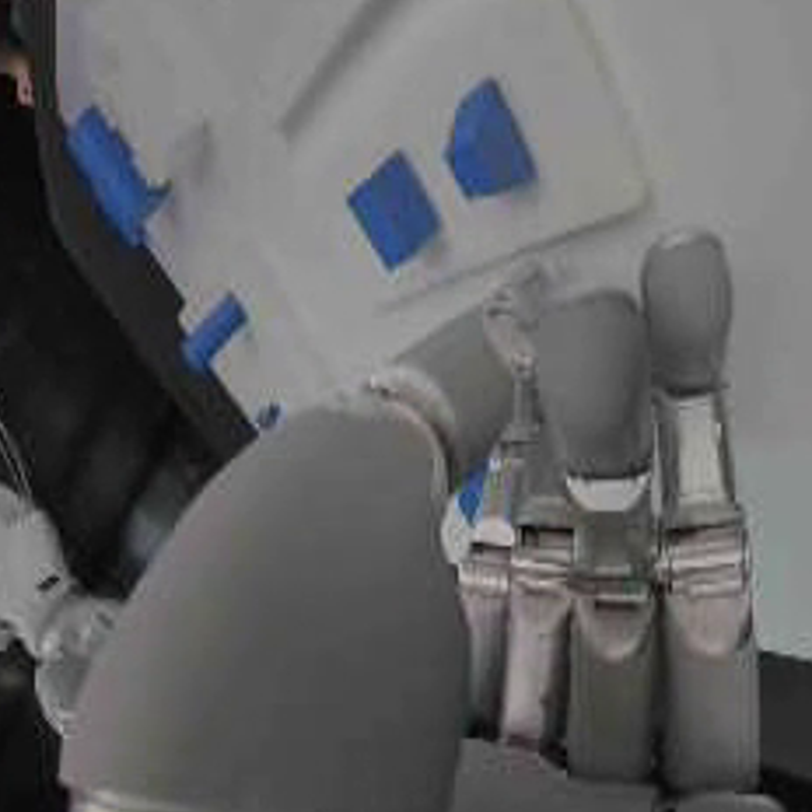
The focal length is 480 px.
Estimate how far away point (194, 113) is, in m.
0.17
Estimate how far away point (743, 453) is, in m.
0.12
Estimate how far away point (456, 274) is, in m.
0.14
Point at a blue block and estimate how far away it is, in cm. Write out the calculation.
Location: (488, 152)
Edge pixels: (464, 98), (504, 191)
Size in pixels = √((504 - 464)² + (191 - 98)²) = 101 px
True size ≈ 2.0 cm
Depth = focal length · true size / size in pixels = 480 · 2.0 / 101 = 9.5 cm
